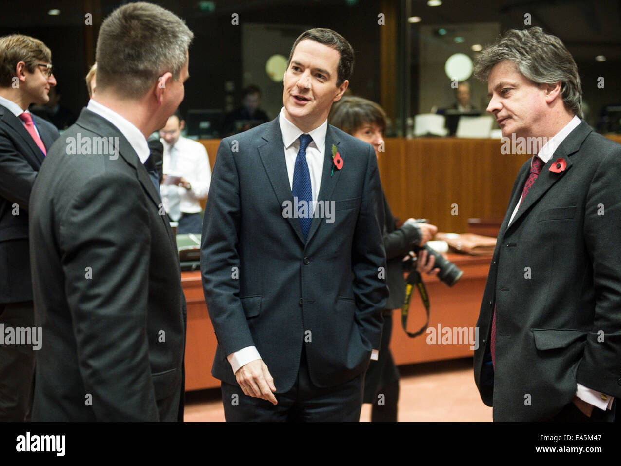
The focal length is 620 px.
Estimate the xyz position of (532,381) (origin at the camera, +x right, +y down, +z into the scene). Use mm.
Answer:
(586, 392, 1627)

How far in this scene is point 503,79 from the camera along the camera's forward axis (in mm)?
1774

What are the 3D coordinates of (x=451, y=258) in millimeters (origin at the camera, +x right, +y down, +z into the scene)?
(979, 179, 4268)

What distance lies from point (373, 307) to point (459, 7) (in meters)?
5.61

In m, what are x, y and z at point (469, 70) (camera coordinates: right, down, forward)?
(1.74, -1.79, 6.78)

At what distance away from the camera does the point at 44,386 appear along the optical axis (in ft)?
4.03

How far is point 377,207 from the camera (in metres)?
1.93

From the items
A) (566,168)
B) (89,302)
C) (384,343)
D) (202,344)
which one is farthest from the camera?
(202,344)

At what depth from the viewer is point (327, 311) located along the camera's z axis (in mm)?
1777

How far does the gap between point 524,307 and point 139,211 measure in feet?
3.47

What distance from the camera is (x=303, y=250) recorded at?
69.6 inches

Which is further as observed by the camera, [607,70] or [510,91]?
[607,70]

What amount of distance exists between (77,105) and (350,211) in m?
4.33

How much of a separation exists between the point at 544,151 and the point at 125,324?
124 cm

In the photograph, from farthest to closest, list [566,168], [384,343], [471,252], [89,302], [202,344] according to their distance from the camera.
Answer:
[471,252] → [202,344] → [384,343] → [566,168] → [89,302]

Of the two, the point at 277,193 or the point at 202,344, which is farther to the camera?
the point at 202,344

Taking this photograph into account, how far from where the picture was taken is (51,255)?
1172 millimetres

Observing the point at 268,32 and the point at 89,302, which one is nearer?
the point at 89,302

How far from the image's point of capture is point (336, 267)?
181cm

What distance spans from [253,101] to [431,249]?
3.63m

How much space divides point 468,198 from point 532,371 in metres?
4.92

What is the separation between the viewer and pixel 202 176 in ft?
15.9

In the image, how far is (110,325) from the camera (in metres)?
1.13
